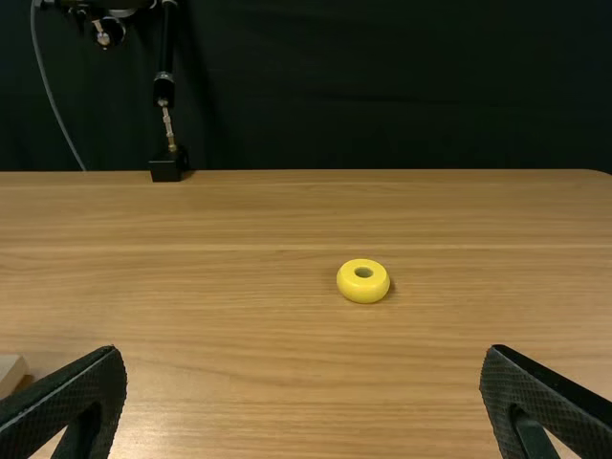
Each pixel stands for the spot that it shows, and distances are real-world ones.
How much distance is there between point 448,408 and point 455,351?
53 millimetres

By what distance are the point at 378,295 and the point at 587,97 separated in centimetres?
57.6

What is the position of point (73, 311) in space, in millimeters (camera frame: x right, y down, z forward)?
(-209, 74, 339)

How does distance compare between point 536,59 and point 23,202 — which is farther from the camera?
point 536,59

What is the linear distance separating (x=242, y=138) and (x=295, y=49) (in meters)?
0.181

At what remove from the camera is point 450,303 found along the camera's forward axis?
1.108 ft

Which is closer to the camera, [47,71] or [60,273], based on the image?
[60,273]

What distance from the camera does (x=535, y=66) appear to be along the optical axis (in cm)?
60.1

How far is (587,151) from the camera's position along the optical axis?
2.163 ft

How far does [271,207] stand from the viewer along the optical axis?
0.506 metres

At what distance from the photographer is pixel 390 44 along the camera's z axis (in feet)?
1.970

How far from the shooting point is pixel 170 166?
0.580 meters

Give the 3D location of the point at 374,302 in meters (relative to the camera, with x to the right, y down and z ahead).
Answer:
(0.068, 0.066, 0.341)

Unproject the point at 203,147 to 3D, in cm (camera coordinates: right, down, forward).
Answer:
(-18.5, -16.0, 70.8)

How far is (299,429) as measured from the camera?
23.9 cm

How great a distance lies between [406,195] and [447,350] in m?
0.280

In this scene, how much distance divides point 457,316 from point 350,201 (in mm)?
236

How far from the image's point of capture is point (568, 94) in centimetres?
61.7

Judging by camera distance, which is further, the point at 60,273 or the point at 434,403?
the point at 60,273

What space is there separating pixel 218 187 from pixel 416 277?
32.7 cm

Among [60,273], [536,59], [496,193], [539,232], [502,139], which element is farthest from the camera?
[502,139]

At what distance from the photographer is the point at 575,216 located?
0.471 meters

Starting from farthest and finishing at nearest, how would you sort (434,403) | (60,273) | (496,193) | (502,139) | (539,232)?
(502,139) → (496,193) → (539,232) → (60,273) → (434,403)
